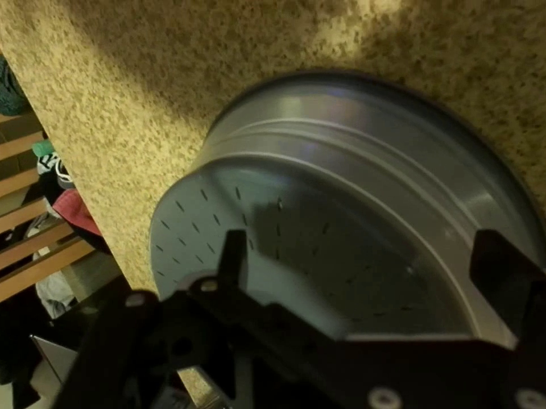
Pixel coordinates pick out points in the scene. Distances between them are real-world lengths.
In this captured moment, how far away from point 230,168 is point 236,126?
0.167 feet

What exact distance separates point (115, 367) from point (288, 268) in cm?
12.6

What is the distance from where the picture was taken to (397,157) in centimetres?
19.0

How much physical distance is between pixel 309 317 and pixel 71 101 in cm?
32.5

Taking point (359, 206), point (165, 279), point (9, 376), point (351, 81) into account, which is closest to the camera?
point (359, 206)

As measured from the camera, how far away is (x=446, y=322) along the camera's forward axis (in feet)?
0.56

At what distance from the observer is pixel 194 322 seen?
0.371ft

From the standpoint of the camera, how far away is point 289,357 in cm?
8.2

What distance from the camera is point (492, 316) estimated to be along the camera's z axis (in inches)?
7.26

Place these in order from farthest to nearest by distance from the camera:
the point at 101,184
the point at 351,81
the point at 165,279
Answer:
the point at 101,184, the point at 165,279, the point at 351,81

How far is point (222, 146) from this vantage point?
0.754 ft

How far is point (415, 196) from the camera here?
18.1 centimetres

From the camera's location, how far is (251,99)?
0.26 metres

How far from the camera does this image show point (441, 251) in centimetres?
17.3

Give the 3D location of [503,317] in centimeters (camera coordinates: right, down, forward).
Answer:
(7.6, 3.7, 13.5)

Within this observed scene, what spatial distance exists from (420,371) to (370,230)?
0.287ft

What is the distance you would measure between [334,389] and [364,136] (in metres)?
0.14

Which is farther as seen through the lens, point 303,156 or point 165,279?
point 165,279

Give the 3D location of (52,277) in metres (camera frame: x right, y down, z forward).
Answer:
(-0.777, 0.258, 1.494)

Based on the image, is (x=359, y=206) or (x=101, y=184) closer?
(x=359, y=206)

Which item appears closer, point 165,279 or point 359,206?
point 359,206

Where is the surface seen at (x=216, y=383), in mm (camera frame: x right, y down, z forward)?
(-15, 47, 111)

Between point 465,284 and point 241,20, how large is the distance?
7.62 inches
